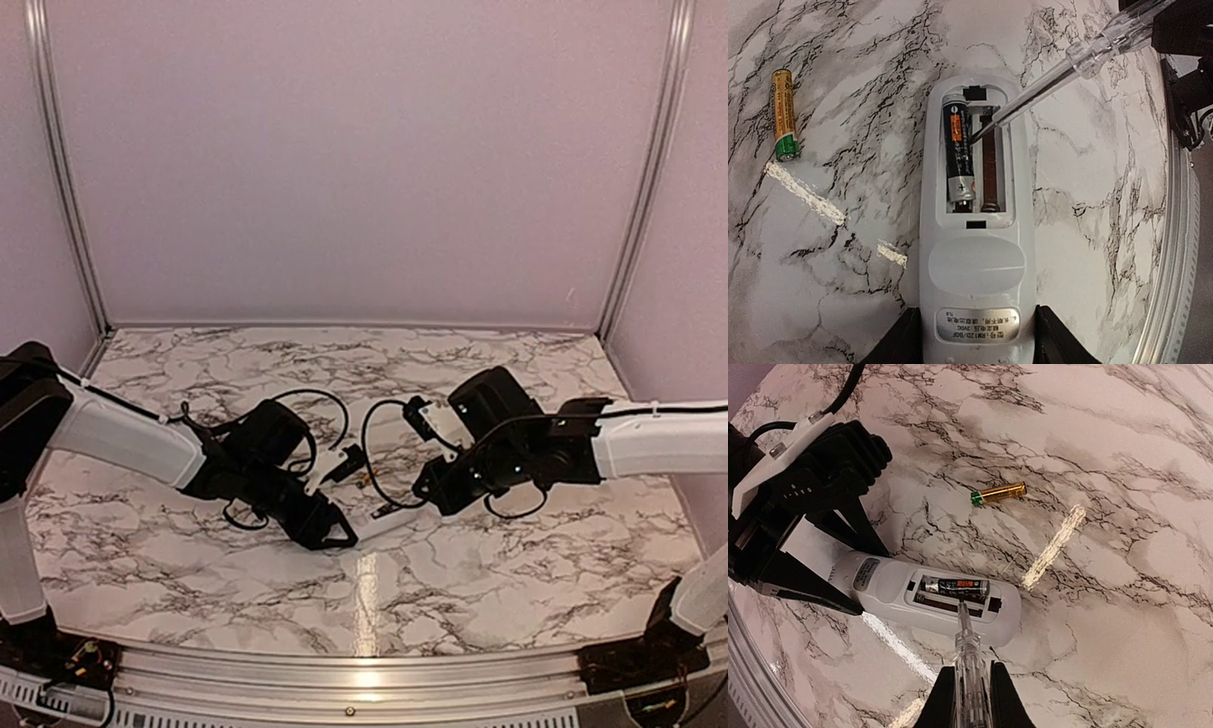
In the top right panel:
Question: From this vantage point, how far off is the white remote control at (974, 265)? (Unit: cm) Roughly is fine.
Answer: 8 centimeters.

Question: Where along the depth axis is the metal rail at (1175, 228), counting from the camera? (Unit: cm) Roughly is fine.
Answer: 22 centimeters.

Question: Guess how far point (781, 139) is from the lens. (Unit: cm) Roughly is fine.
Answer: 8 centimeters.

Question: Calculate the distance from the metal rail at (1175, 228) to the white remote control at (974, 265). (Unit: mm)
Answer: 265 millimeters.

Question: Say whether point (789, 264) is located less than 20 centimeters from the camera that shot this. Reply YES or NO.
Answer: YES.

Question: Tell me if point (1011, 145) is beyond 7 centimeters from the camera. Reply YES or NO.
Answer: YES.

